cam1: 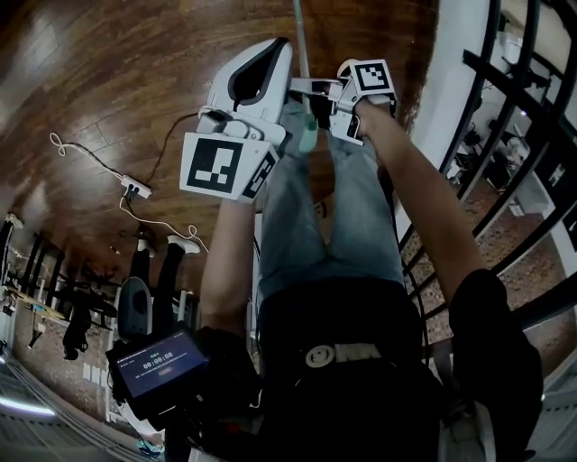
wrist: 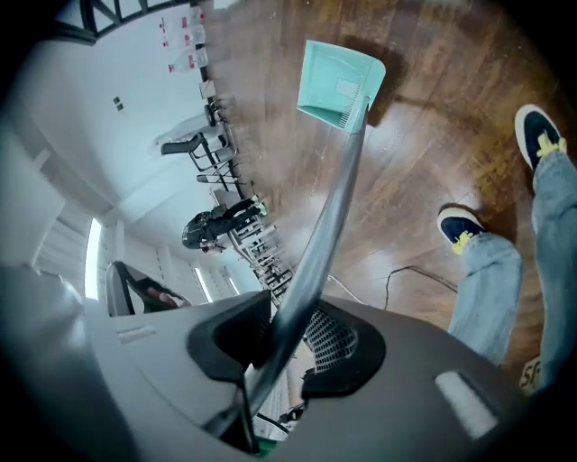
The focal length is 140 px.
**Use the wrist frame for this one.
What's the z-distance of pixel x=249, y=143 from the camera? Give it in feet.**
Somewhere near 4.0ft.

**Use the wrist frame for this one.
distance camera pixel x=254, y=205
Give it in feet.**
Looks like 7.2ft.

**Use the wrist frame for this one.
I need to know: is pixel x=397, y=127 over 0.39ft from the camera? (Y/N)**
Y

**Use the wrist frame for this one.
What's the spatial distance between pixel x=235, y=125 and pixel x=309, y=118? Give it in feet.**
Roughly 4.2ft in a straight line.

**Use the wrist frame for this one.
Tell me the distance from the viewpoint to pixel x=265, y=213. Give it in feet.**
7.6ft from the camera.

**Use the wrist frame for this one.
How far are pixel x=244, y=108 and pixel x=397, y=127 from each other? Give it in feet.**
Around 3.9ft.

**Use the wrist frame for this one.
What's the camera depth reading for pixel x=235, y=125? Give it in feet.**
That's 4.3ft.

